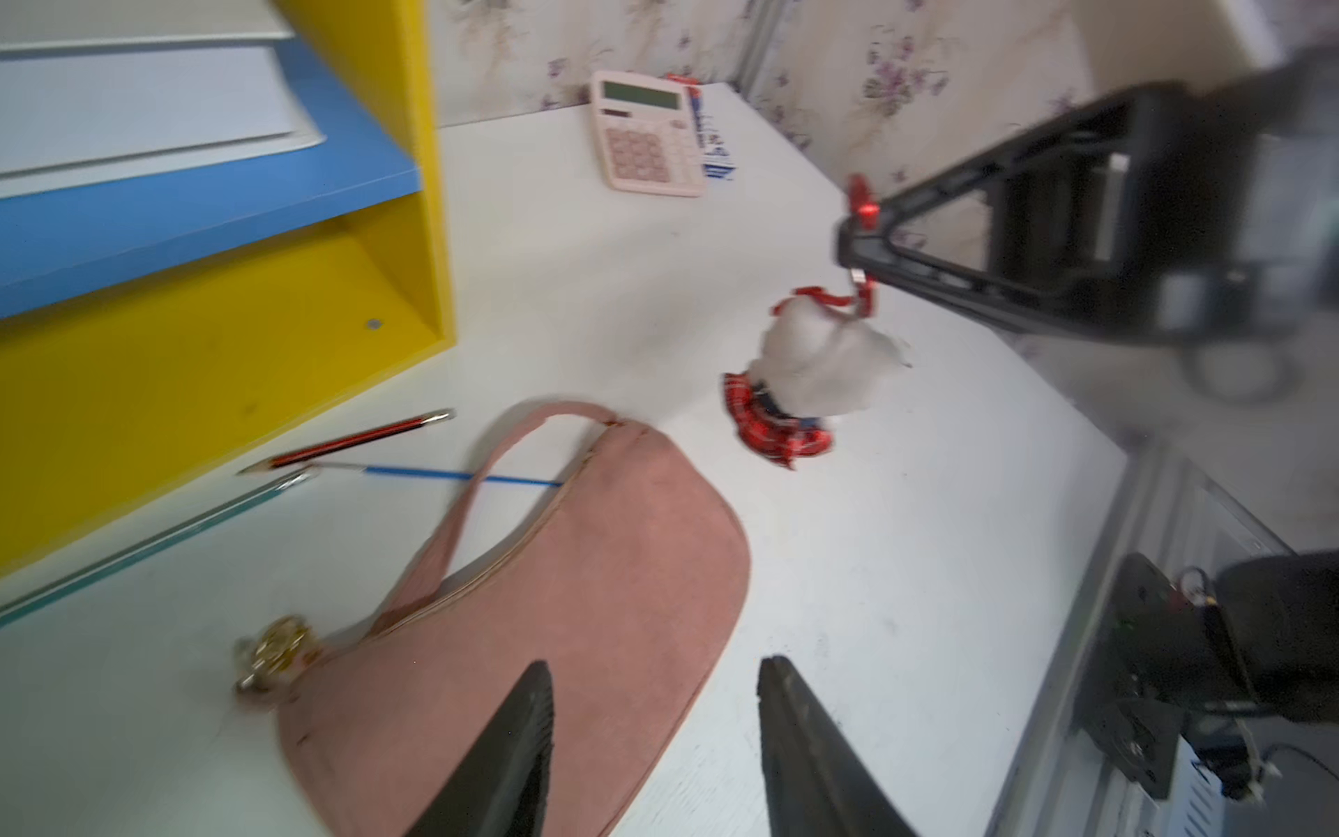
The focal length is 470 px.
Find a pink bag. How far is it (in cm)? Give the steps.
Position in the image: (611, 597)
Edge pixels: (416, 561), (652, 767)
Apparent span = sqrt((652 - 416)**2 + (767 - 561)**2) = 313 px
True span ~ 16.9 cm
Depth = focal length * true span / apparent span = 470 * 16.9 / 313 = 25.4 cm
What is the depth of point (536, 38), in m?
0.52
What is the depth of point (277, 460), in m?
0.28
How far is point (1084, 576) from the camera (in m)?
0.43
